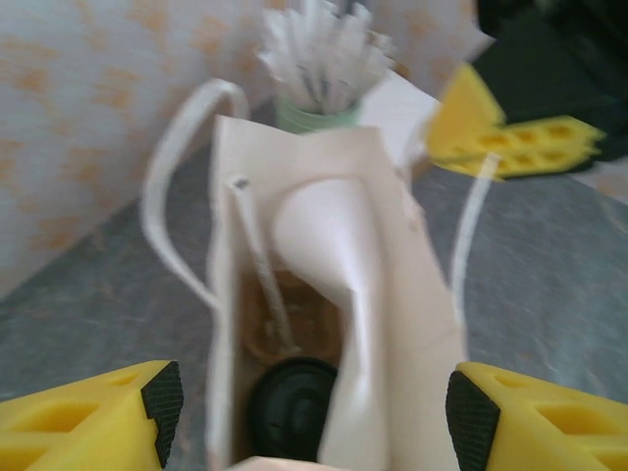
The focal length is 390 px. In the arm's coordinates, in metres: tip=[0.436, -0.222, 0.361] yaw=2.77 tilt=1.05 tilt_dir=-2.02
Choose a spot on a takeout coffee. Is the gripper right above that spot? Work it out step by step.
Takeout coffee: at (289, 413)
Going straight down, the gripper lands at: (280, 455)
Offset right in the picture ≈ 0.007 m
Offset up in the picture ≈ 0.027 m
Picture right, in the arm's axes = (cos(yaw), sin(yaw)) = (cos(2.77), sin(2.77)) = (-0.932, 0.363)
Picture up, in the arm's axes = (-sin(yaw), cos(yaw)) = (-0.363, -0.932)
Move = offset right * picture right + offset up * picture up = 0.007 * (-0.932, 0.363) + 0.027 * (-0.363, -0.932) = (-0.016, -0.023) m
New position = tip + move = (0.436, -0.222) + (-0.016, -0.023) = (0.420, -0.245) m
Length of the move = sqrt((-0.016)^2 + (-0.023)^2) = 0.028 m
Lined up (within 0.02 m)? 0.028 >= 0.02, so no
